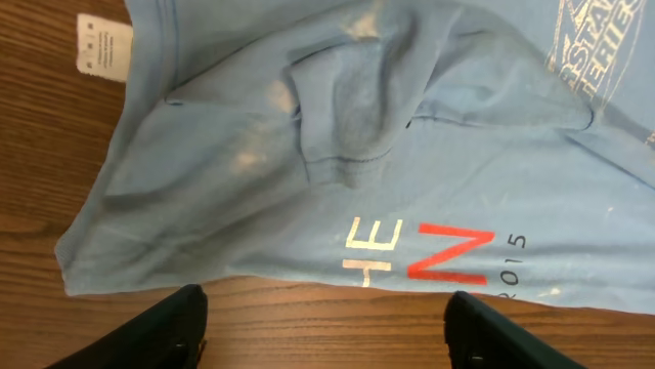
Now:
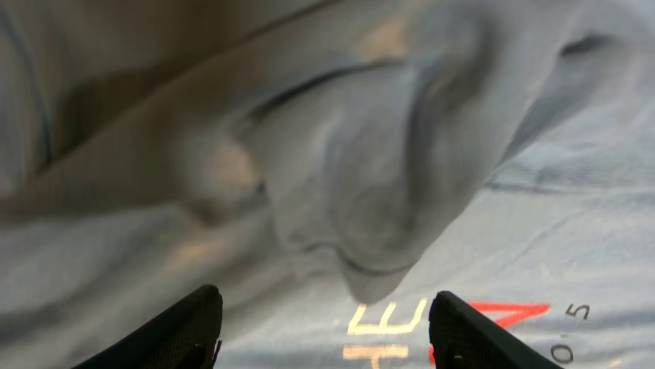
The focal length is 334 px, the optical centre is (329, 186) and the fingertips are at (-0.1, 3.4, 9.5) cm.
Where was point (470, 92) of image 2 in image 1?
[407, 47]
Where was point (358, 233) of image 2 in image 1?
[351, 136]
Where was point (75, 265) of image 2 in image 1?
[175, 162]
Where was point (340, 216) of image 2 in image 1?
[340, 129]
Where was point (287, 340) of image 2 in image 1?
[301, 248]
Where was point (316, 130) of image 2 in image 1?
[329, 74]
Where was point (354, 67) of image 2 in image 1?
[349, 39]
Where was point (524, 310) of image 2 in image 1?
[475, 236]
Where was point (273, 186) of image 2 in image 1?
[304, 108]
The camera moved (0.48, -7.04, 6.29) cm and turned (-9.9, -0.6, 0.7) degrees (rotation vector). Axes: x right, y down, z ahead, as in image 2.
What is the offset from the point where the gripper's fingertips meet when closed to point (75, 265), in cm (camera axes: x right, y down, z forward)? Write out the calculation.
In image 1: (175, 162)
Lens distortion: small
With the camera's turn undone = (175, 162) rotated by (9.9, 0.6, -0.7) degrees = (174, 105)
Parallax in y = 105 - 265 = -160 px
Pixels from centre = 105 - 186 = -81 px
Depth = (focal length * move down - pixels from centre * move ahead) / parallax = (334 * (-7.04) - (-81) * 6.29) / (-160) = (-2351.36 - (-509.49)) / (-160) = -1841.87 / (-160) = 11.5 cm
Right of the camera ≈ -8.9 cm
Down from the camera ≈ 2.8 cm
Offset = (right, down, depth) - fingertips = (-8.9, 2.8, 11.5) - (-0.1, 3.4, 9.5) = (-8.8, -0.6, 2.0) cm
Between the fingers? no
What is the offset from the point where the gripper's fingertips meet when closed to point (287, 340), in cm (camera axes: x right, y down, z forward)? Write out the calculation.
In image 1: (301, 248)
Lens distortion: small
With the camera's turn undone = (301, 248) rotated by (9.9, 0.6, -0.7) degrees = (305, 190)
Parallax in y = 190 - 340 = -150 px
Pixels from centre = 190 - 186 = 4 px
Depth = (focal length * move down - pixels from centre * move ahead) / parallax = (334 * (-7.04) - 4 * 6.29) / (-150) = (-2351.36 - 25.16) / (-150) = -2376.52 / (-150) = 15.8 cm
Right of the camera = (x - centre x) * depth / focal length = (287 - 329) * 15.8 / 334 = -2.0 cm
Down from the camera = (y - centre y) * depth / focal length = (340 - 186) * 15.8 / 334 = 7.3 cm
Offset = (right, down, depth) - fingertips = (-2.0, 7.3, 15.8) - (-0.1, 3.4, 9.5) = (-1.9, 3.9, 6.3) cm
Between the fingers? no
